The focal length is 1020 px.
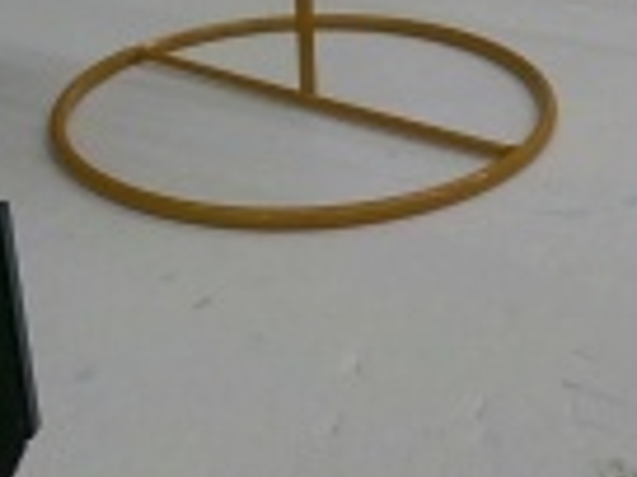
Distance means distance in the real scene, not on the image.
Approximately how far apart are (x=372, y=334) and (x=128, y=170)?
4.20 inches

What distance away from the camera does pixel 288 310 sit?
0.230 m

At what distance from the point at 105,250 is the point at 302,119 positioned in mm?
89

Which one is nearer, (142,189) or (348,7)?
(142,189)

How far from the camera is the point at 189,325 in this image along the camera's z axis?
0.228m

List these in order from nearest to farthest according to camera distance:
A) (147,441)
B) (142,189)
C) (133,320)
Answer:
(147,441), (133,320), (142,189)

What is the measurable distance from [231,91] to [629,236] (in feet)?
0.490

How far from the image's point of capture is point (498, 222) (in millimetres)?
260

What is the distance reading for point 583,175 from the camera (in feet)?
0.920

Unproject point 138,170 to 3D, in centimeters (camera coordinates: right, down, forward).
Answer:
(-5.1, -2.0, 29.5)

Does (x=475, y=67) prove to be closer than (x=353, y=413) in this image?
No

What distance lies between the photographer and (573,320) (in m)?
0.223

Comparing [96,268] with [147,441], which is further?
[96,268]

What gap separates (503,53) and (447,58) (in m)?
0.021

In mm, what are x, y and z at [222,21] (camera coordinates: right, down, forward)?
(-38, -88, 410)

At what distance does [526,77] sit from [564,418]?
0.172 metres

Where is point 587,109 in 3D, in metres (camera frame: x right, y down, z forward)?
(0.087, -0.041, 0.321)

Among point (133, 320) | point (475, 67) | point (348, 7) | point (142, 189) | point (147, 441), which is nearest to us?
point (147, 441)

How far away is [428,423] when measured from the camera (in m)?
0.196

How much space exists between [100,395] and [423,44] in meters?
0.215

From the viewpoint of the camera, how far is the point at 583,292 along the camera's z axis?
0.757ft

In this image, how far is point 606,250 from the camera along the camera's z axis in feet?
0.807

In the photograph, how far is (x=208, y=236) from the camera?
0.855ft
